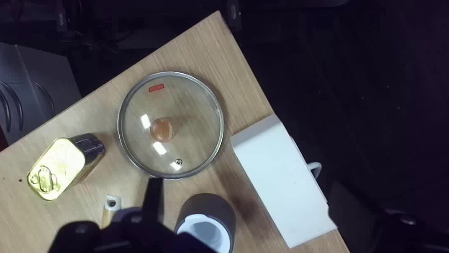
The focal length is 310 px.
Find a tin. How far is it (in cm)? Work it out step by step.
Pixel: (70, 158)
Endpoints: (38, 194), (91, 134)
Apparent size = sqrt((91 - 38)**2 + (194 - 134)**2) = 80 px
Physical size ~ 12.1 cm
Depth = focal length * physical size / apparent size = 310 * 12.1 / 80 = 46.9 cm
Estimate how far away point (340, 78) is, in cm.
110.3
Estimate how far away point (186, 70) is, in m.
0.477
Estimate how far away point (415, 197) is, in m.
1.139
